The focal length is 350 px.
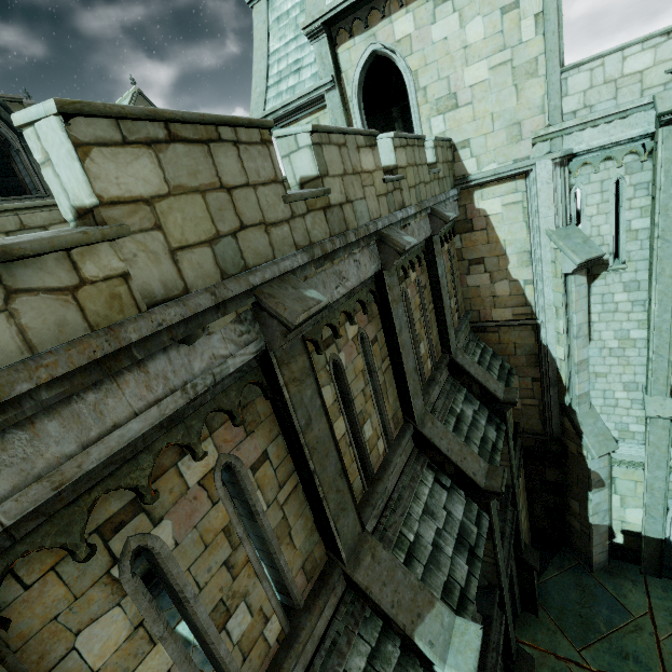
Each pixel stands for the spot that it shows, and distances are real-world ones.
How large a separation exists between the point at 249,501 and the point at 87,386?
2205 mm

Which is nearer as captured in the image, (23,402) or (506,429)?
(23,402)

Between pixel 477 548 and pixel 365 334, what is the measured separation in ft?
15.9

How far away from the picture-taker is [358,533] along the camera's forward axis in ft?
16.9

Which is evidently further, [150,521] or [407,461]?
[407,461]

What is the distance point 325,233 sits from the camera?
15.5ft

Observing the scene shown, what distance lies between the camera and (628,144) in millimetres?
8828

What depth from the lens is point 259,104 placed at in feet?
42.2

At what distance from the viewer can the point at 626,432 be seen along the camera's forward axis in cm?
1147

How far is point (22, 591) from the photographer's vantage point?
2.22 meters

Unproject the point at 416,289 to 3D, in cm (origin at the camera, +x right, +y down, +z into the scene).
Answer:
(195, -112, 829)

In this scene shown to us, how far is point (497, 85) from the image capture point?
9.50 meters

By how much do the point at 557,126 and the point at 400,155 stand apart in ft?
17.3

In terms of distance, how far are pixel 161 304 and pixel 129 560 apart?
6.66 ft

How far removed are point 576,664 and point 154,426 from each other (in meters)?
15.8

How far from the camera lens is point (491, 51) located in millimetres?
9256

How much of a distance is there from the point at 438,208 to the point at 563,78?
4.83m

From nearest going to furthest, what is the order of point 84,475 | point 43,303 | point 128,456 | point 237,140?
point 43,303
point 84,475
point 128,456
point 237,140

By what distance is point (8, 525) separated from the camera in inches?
78.2

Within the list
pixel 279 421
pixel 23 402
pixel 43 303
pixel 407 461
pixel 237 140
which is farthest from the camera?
pixel 407 461

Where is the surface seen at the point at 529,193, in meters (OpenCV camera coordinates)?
(5.68, -4.19, 10.10)

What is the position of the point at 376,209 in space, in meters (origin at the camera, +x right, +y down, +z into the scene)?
(0.73, -2.24, 6.11)

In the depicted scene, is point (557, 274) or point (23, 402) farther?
point (557, 274)
